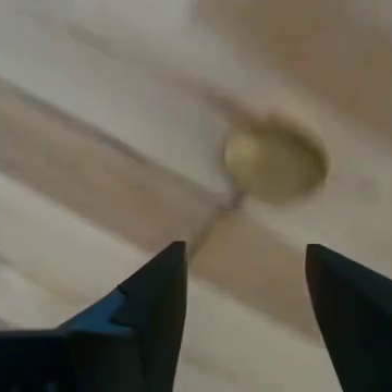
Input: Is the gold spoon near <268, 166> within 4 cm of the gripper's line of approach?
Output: yes
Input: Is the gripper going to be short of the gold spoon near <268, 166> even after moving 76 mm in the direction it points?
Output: no
